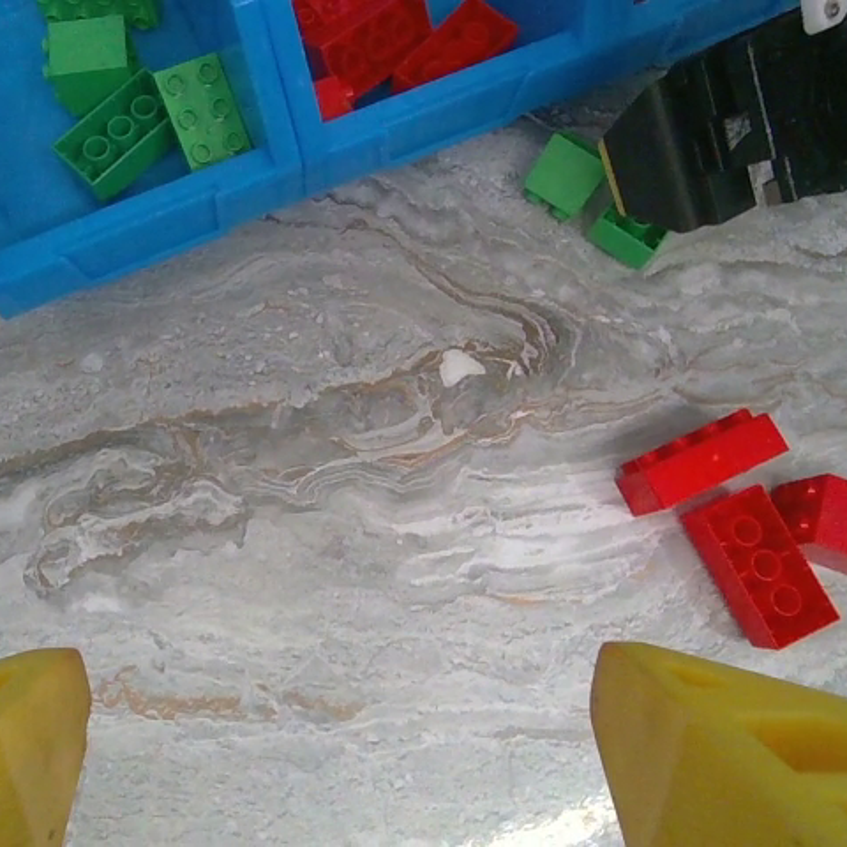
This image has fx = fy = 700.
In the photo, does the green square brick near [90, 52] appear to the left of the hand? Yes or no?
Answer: Yes.
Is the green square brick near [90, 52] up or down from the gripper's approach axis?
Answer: Up.
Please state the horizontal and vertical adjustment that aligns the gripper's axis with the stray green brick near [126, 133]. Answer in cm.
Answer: Left 10.8 cm, then up 5.4 cm.
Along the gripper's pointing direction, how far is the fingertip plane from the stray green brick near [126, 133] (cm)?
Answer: Around 31.0 cm.
